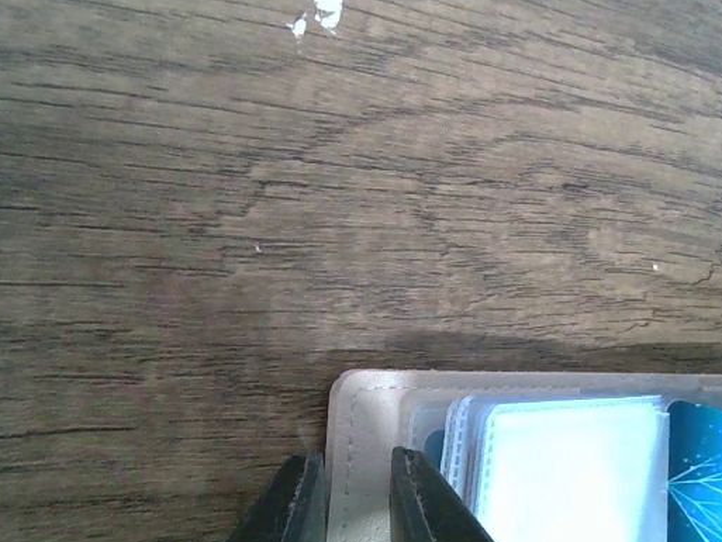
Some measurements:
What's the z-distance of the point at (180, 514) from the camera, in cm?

8.8

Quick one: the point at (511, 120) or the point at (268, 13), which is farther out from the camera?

point at (511, 120)

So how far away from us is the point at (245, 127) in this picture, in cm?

9.5

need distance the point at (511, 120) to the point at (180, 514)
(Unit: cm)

10.0

